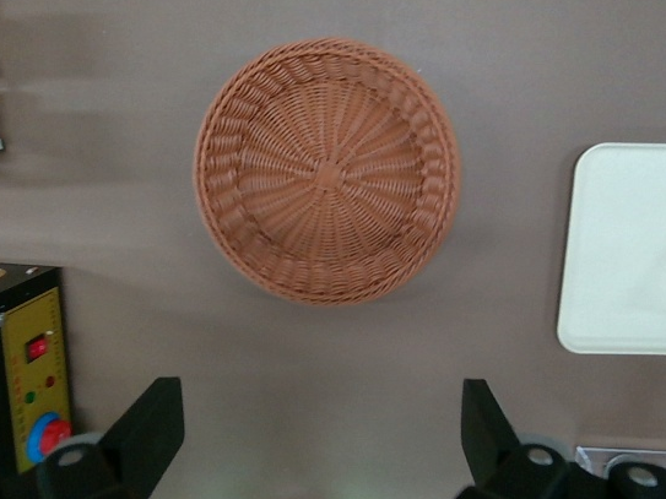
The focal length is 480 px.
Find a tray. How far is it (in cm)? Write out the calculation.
Location: (628, 251)
Edge pixels: (654, 144), (654, 353)
Size in pixels = 353 - 144 = 209 px
Real size ≈ 26.9 cm
Distance = focal length × real size / size in pixels = 480 × 26.9 / 209 = 61.8 cm
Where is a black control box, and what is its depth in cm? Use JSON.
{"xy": [15, 362], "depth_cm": 53.8}
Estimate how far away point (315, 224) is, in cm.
57.6
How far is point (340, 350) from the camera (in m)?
0.626
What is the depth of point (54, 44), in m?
0.552
